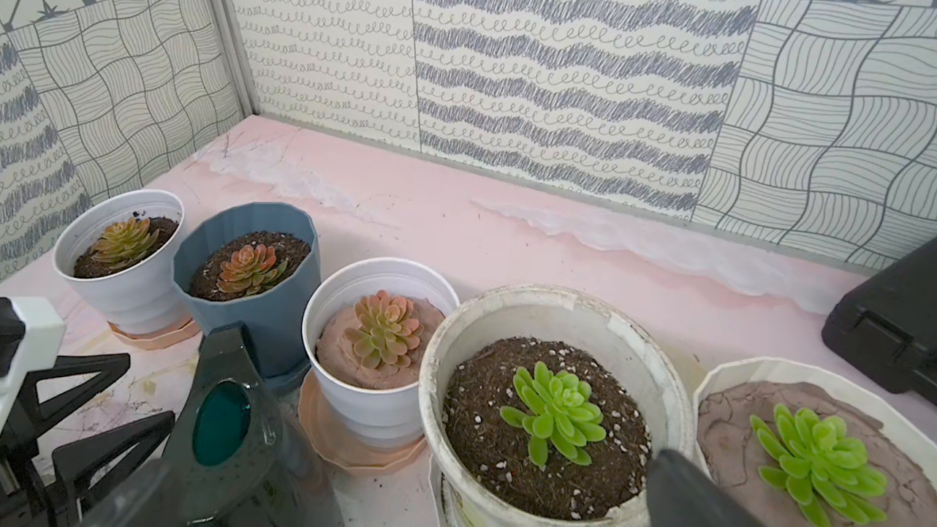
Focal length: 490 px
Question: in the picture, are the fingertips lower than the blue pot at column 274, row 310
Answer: Yes.

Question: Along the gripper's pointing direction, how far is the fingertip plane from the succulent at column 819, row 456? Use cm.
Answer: Approx. 13.2 cm.

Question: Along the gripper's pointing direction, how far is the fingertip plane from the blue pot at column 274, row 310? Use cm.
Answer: Approx. 28.5 cm.

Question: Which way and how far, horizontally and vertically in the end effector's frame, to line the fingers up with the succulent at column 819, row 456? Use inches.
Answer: Right by 9.4 in, down by 6.5 in.

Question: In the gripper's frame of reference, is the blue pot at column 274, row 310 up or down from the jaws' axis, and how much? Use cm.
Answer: Down by 18.9 cm.

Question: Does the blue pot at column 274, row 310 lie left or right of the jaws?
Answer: Left.

